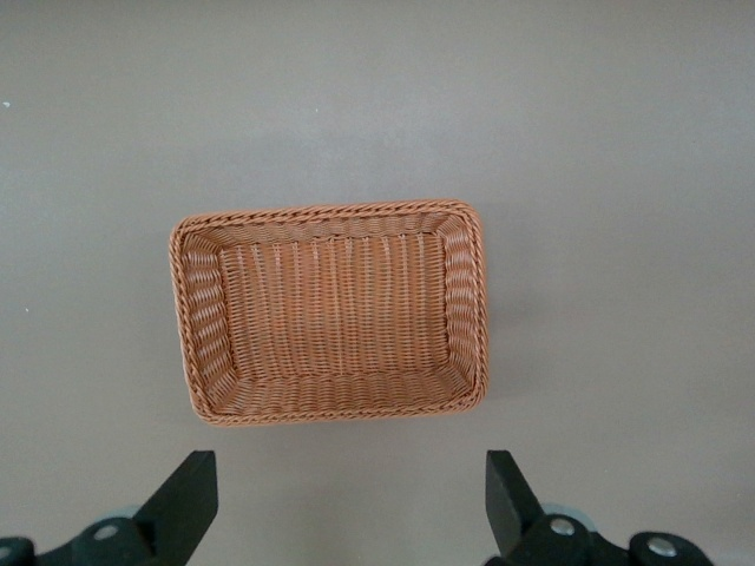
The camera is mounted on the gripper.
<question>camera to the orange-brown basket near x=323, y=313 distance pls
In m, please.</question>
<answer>0.563 m</answer>
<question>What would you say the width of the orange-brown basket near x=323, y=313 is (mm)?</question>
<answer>239 mm</answer>
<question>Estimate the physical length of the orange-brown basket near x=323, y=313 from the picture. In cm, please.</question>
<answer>33.8 cm</answer>
